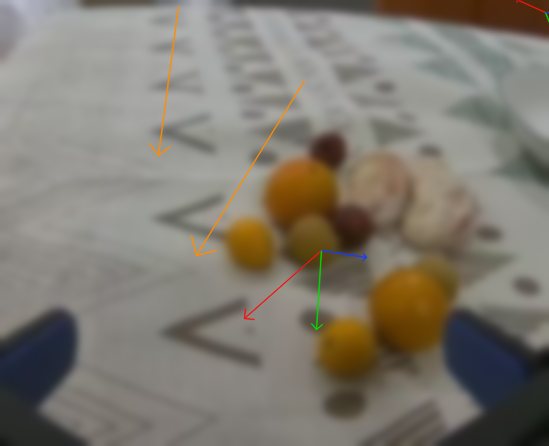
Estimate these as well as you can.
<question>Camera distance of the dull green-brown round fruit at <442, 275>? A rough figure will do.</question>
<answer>27 cm</answer>
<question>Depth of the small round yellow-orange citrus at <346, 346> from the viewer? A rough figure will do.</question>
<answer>23 cm</answer>
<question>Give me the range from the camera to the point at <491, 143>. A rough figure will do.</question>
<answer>42 cm</answer>
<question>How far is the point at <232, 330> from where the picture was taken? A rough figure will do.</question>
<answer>25 cm</answer>
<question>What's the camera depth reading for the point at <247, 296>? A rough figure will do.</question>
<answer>27 cm</answer>
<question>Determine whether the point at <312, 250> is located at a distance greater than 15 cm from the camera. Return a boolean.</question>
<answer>True</answer>
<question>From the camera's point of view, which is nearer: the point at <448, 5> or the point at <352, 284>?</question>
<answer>The point at <352, 284></answer>
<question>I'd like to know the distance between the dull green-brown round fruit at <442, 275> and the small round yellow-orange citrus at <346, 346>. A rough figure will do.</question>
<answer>7 cm</answer>
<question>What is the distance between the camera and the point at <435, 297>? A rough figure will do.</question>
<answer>24 cm</answer>
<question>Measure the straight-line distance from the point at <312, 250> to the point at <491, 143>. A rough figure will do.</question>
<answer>22 cm</answer>
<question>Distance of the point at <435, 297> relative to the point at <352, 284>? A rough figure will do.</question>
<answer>5 cm</answer>
